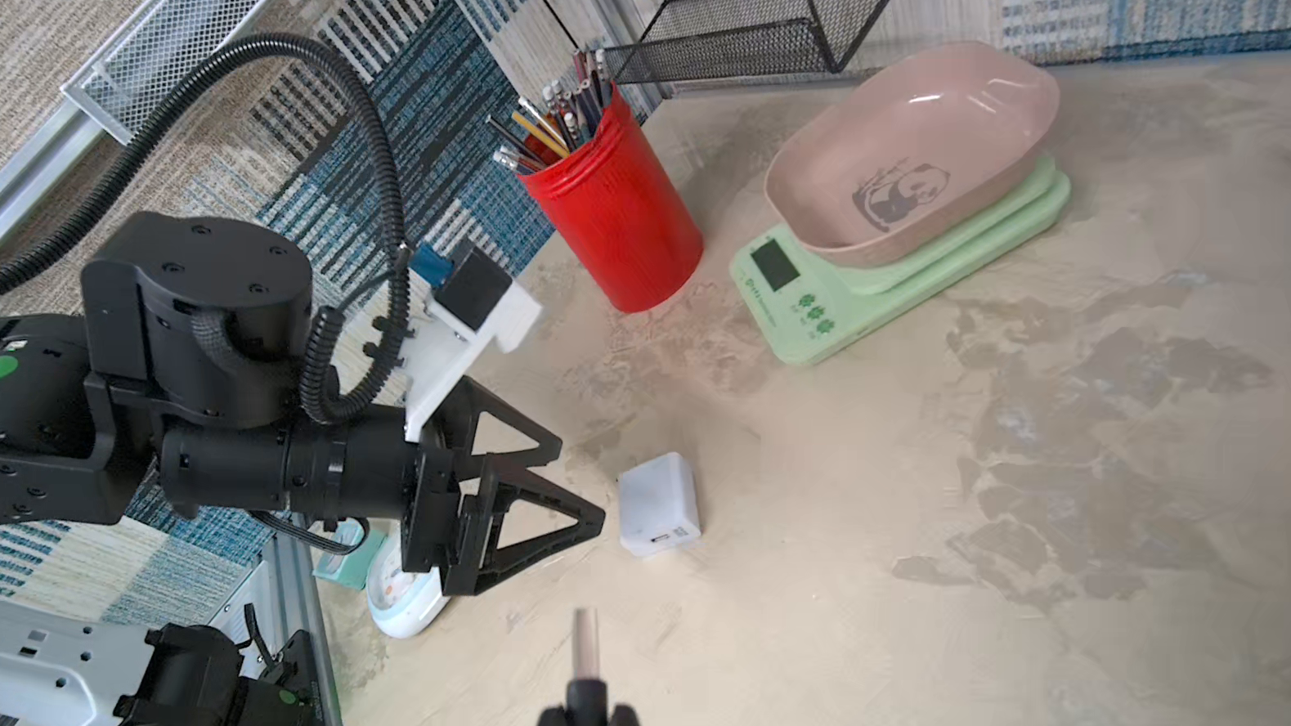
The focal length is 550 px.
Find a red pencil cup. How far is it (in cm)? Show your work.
Position in the image: (606, 194)
Edge pixels: (579, 148), (681, 285)
Apparent size = sqrt((681 - 579)**2 + (285 - 148)**2) = 171 px
Real size ~ 14.7 cm
Distance = focal length * real size / apparent size = 550 * 14.7 / 171 = 47.3 cm
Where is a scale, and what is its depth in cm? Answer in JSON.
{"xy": [818, 303], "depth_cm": 38.0}
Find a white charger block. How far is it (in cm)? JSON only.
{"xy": [661, 522], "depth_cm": 36.0}
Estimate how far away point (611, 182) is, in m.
0.44
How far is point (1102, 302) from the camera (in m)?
0.29
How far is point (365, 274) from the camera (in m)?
0.69
